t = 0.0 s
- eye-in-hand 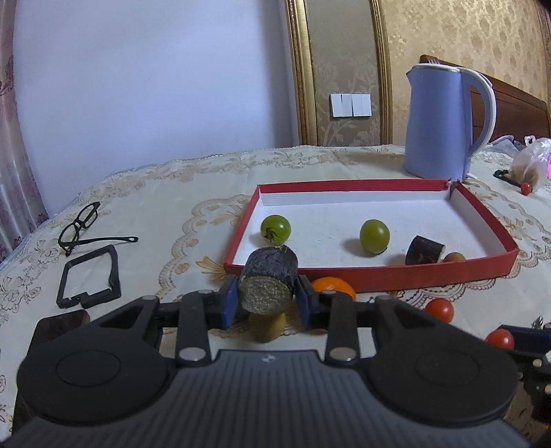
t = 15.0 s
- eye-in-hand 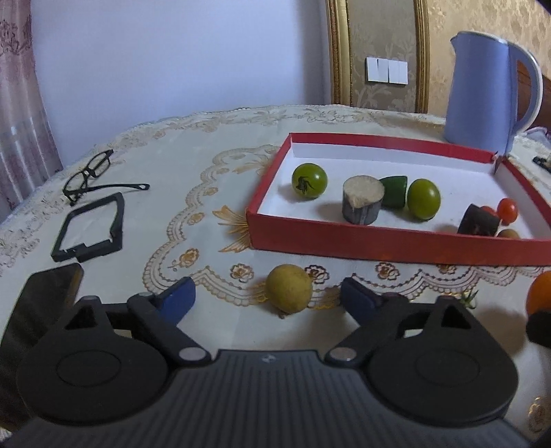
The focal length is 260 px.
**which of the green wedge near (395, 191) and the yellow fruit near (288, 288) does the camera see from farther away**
That would be the green wedge.

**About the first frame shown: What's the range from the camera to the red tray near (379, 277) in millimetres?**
I'd say 203 mm.

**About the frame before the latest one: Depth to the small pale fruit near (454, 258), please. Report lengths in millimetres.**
Around 199 mm.

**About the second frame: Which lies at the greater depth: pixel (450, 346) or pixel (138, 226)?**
It's pixel (138, 226).

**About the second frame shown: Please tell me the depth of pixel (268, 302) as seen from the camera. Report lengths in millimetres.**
Around 158 mm.

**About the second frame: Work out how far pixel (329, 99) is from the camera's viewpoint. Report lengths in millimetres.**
Pixel (329, 99) sits about 832 mm away.

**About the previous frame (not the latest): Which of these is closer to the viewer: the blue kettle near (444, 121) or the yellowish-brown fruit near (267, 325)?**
The yellowish-brown fruit is nearer the lens.

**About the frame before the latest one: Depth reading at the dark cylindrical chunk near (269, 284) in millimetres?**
Somewhere near 137 mm.

